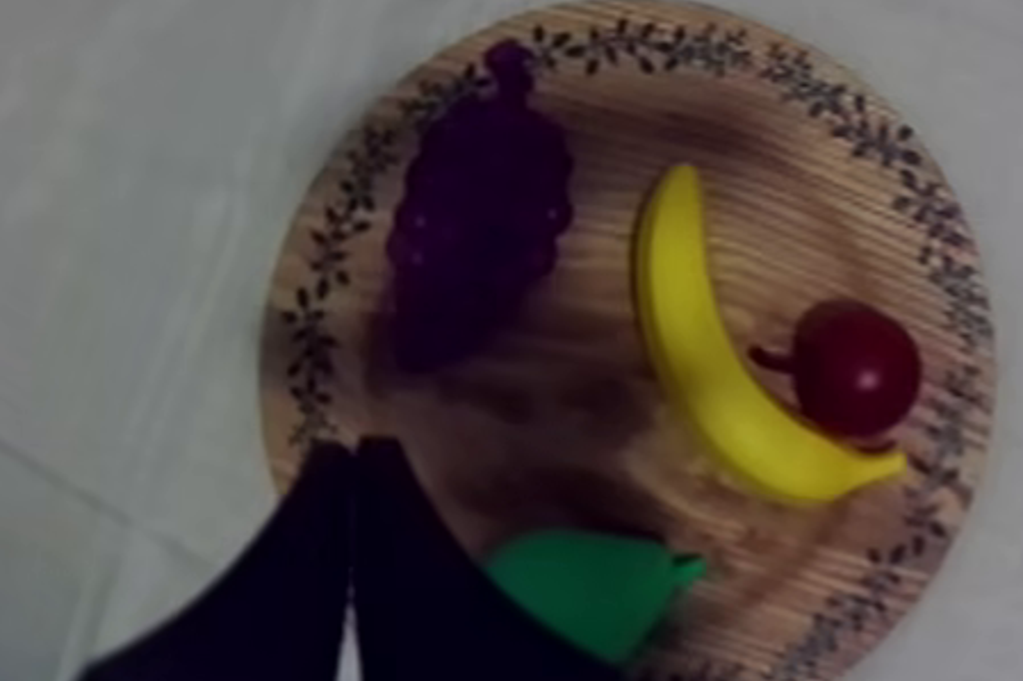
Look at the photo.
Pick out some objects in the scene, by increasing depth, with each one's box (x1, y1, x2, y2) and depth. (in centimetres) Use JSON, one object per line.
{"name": "yellow banana", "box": [636, 164, 905, 503], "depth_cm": 29.9}
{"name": "green toy fruit", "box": [485, 528, 706, 665], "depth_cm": 30.1}
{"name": "purple grape bunch", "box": [387, 41, 572, 374], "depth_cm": 32.2}

